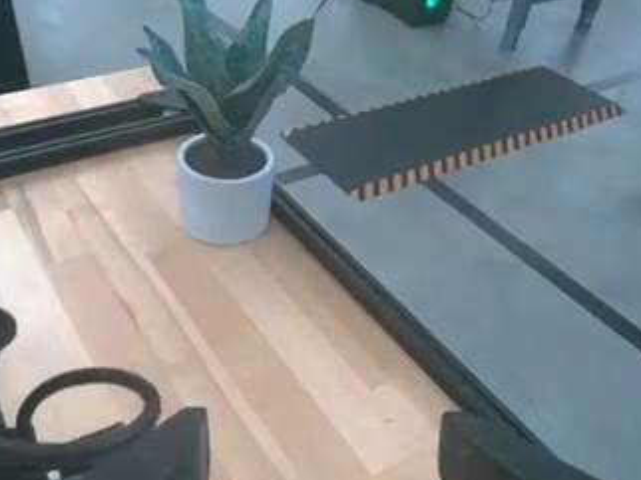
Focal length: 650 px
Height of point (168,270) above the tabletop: 0.0 cm
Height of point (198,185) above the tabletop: 6.1 cm
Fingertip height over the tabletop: 31.9 cm
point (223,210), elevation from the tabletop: 3.8 cm
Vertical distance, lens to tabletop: 40.9 cm
